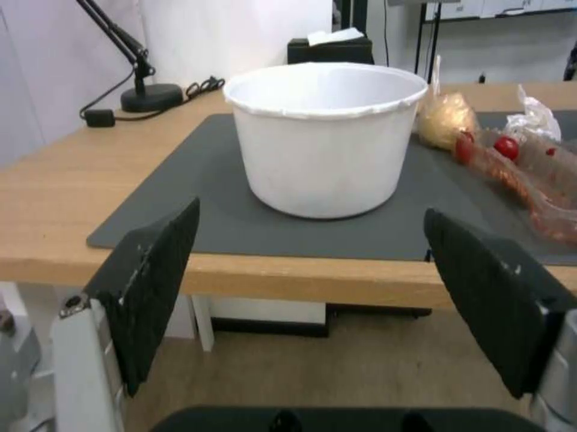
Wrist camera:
<question>depth from camera for point (x=206, y=48)</question>
<answer>The distance from the camera to point (x=206, y=48) is 84.5 cm.</answer>
<question>How far is point (x=181, y=372) from where the picture was taken?</question>
<answer>As far as I can tell, point (x=181, y=372) is 118.3 cm from the camera.</answer>
<question>At what distance from the camera does point (x=454, y=259) appear?</question>
<answer>Point (x=454, y=259) appears at a camera distance of 10.6 cm.</answer>
